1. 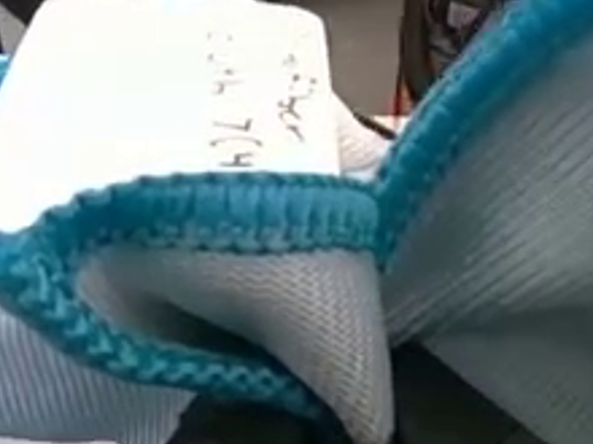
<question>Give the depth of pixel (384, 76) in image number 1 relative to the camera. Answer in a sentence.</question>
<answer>From the lens, pixel (384, 76) in image number 1 is about 98.4 inches away.</answer>
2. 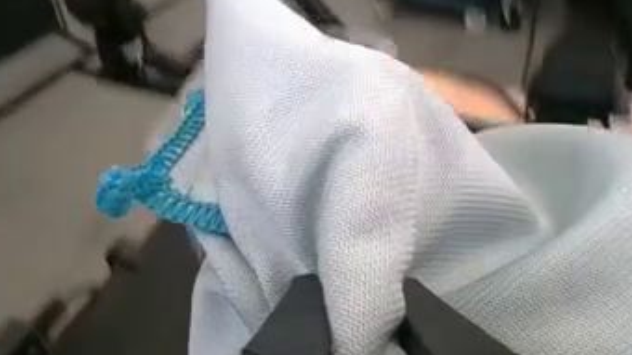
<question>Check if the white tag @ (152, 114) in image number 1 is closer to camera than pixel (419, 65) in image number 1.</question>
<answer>Yes.</answer>
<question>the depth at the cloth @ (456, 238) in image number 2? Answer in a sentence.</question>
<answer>The cloth @ (456, 238) in image number 2 is at a depth of 4.3 inches.</answer>
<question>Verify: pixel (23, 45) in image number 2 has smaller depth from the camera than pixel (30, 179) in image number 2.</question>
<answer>No.</answer>
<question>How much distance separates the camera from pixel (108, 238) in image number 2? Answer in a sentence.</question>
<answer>The picture puts pixel (108, 238) in image number 2 at a depth of 71.2 inches.</answer>
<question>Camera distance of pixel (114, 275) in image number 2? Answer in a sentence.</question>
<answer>The camera is separated from pixel (114, 275) in image number 2 by 23.6 inches.</answer>
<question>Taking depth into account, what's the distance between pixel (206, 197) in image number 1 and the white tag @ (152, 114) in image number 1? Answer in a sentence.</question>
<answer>As the crow flies, pixel (206, 197) in image number 1 to the white tag @ (152, 114) in image number 1 is 0.6 inches.</answer>
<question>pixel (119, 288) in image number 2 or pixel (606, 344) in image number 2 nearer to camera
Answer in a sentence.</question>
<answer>When pixel (119, 288) in image number 2 and pixel (606, 344) in image number 2 are compared by distance to the camera, the closer is pixel (606, 344) in image number 2.</answer>
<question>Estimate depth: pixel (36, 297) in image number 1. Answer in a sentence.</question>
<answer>The picture puts pixel (36, 297) in image number 1 at a depth of 3.0 inches.</answer>
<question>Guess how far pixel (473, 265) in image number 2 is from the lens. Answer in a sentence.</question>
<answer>Relative to the camera, pixel (473, 265) in image number 2 sits at a depth of 4.2 inches.</answer>
